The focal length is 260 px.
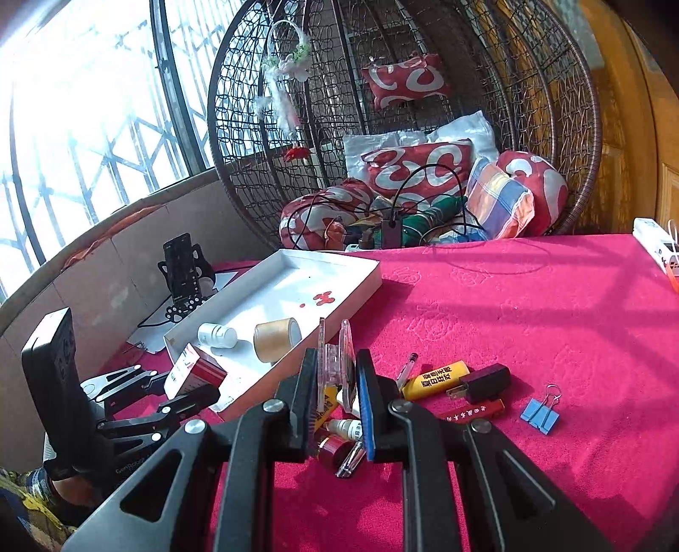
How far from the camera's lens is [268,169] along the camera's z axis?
757 mm

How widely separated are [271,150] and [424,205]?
52.4cm

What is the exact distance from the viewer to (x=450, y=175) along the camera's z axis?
2.363ft

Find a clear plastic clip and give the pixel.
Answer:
[335,361]

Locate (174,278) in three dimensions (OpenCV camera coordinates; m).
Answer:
(-0.345, -0.019, 0.481)

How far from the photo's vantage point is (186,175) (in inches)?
32.09

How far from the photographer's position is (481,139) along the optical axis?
66.7 centimetres

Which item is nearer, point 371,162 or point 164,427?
point 164,427

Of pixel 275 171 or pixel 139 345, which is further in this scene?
pixel 275 171

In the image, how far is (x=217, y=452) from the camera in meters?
0.062

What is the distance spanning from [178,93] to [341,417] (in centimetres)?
109.6

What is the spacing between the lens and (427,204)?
74.8 centimetres

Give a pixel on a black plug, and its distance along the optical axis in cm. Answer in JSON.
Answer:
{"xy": [488, 382], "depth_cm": 18.5}

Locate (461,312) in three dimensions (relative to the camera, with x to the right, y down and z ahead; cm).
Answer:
(15.6, 3.1, 29.8)

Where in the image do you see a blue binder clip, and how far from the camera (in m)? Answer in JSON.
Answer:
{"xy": [540, 414], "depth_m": 0.147}

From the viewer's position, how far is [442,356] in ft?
0.839

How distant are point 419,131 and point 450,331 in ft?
2.915

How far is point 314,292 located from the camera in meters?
0.437

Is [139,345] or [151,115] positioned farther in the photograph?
[151,115]

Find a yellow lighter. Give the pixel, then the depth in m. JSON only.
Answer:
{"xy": [433, 380], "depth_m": 0.222}

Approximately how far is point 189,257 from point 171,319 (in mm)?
137
